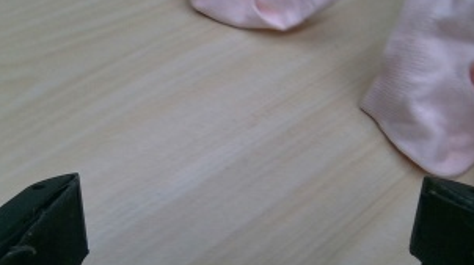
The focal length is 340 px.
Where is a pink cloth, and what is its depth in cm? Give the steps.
Pixel: (273, 5)
Endpoints: (192, 5), (328, 5)
Apparent size = 328 - 192 = 136 px
Physical size ≈ 8.4 cm
Distance from the camera = focal length × physical size / apparent size = 340 × 8.4 / 136 = 21.0 cm
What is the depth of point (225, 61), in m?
0.20
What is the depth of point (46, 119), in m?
0.17
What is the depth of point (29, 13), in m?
0.21
